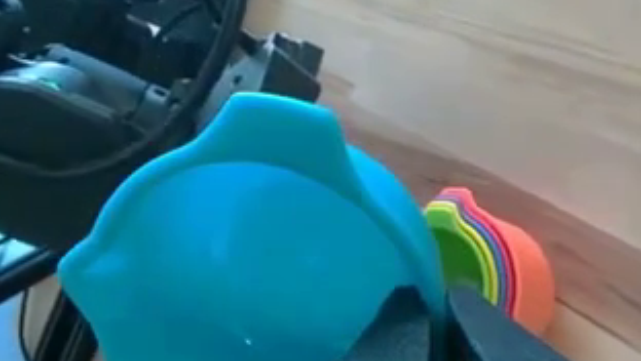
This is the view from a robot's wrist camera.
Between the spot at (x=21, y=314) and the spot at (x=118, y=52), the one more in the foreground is the spot at (x=118, y=52).
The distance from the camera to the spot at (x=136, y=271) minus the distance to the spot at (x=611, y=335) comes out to -19.8 centimeters.
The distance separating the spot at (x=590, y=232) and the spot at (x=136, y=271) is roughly 27.6 centimeters.
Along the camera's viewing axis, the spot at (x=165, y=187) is 11.1 centimeters out.
